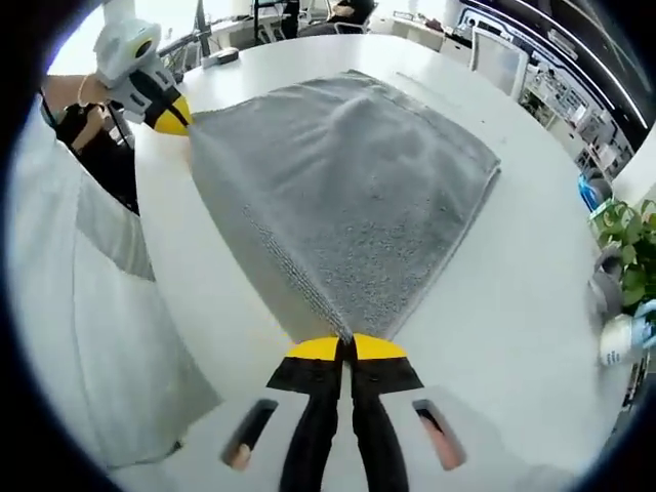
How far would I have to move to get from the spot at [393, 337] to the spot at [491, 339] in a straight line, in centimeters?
~10.8 centimeters
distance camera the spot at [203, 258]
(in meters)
Roughly 0.165 meters from the viewpoint.
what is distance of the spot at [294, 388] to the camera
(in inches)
That's 2.5 inches.
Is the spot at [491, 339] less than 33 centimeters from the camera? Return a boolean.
True
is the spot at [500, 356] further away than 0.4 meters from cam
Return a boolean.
False
